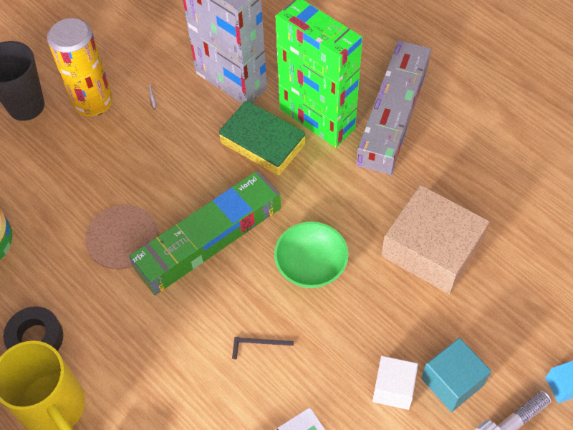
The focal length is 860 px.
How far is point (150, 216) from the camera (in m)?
1.034
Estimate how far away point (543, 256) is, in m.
0.999
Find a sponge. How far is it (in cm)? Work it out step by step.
Pixel: (262, 137)
Edge pixels: (229, 118), (295, 156)
Size in the image = √((295 - 229)² + (156 - 118)²) = 76 px
True size ≈ 9.6 cm
Distance = focal length × true size / size in the image = 860 × 9.6 / 76 = 108.6 cm
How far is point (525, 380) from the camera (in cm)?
92.5
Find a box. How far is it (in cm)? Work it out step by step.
Pixel: (205, 232)
Edge pixels: (140, 277), (272, 185)
Size in the image = √((272 - 140)² + (277 - 185)²) = 161 px
True size ≈ 18.7 cm
Distance = focal length × true size / size in the image = 860 × 18.7 / 161 = 99.9 cm
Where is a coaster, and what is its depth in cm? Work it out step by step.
Pixel: (119, 235)
Edge pixels: (96, 262), (141, 208)
Size in the image = √((141 - 96)² + (262 - 208)²) = 70 px
True size ≈ 8.4 cm
Distance = focal length × true size / size in the image = 860 × 8.4 / 70 = 103.2 cm
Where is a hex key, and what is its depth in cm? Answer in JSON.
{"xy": [256, 341], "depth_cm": 94.9}
